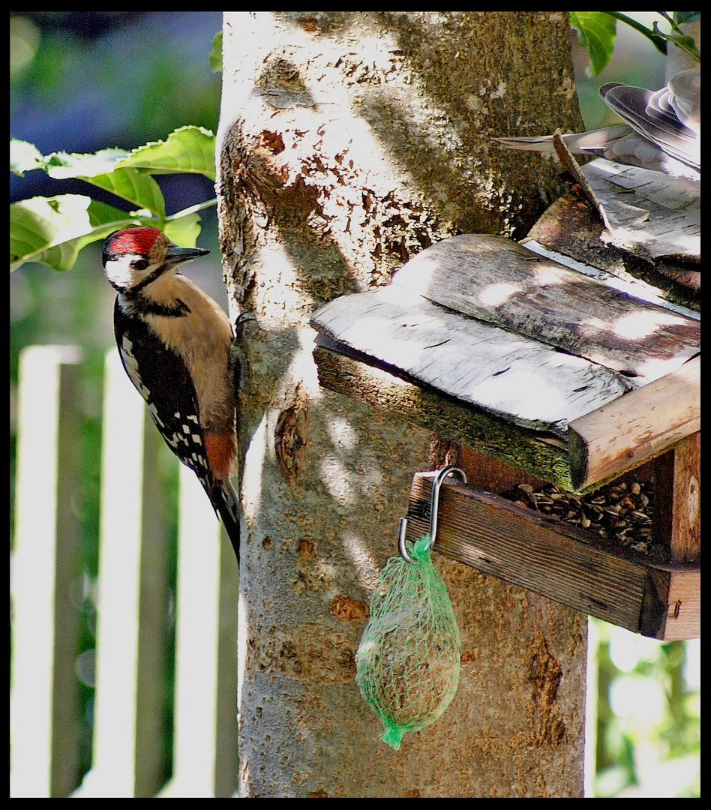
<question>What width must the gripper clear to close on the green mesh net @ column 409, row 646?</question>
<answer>About 2.4 inches.</answer>
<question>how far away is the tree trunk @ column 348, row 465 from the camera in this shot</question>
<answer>About 34.5 inches.</answer>
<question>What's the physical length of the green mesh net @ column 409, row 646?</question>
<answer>About 5.0 inches.</answer>
